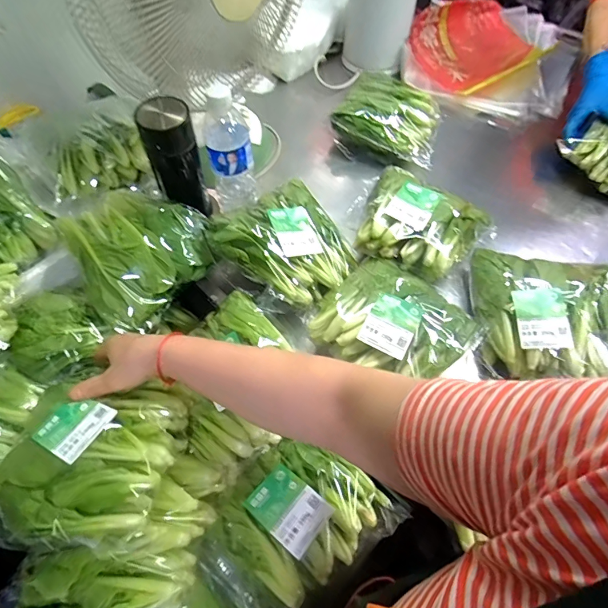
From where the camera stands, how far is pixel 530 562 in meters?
0.188

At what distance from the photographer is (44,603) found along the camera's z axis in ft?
1.267

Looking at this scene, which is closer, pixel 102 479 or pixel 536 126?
pixel 102 479

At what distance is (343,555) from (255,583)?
92 millimetres

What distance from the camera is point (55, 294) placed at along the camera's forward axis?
55.0cm

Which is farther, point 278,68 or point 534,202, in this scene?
point 278,68

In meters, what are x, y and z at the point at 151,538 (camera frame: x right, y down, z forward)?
(-0.143, 0.219, 0.387)

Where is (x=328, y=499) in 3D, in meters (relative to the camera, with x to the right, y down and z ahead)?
(0.027, 0.215, 0.455)

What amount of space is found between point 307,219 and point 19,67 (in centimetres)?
56.1

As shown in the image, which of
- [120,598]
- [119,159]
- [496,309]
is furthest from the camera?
[119,159]

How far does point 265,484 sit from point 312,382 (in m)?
0.162

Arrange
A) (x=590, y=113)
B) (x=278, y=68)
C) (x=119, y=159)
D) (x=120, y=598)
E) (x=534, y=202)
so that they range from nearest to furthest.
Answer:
(x=120, y=598) → (x=119, y=159) → (x=590, y=113) → (x=534, y=202) → (x=278, y=68)

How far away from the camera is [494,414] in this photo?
0.235m

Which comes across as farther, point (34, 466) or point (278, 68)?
point (278, 68)

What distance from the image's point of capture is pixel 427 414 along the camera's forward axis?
272mm

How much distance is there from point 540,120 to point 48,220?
93.1 centimetres

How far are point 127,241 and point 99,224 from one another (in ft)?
0.169

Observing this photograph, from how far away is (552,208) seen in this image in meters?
0.768

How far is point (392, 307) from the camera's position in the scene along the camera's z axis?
1.727ft

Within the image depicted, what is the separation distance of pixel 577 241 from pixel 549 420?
571 mm

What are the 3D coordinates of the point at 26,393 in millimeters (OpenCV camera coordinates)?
(-329, 106, 489)

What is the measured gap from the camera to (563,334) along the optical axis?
1.667 ft

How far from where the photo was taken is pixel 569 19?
3.288 feet
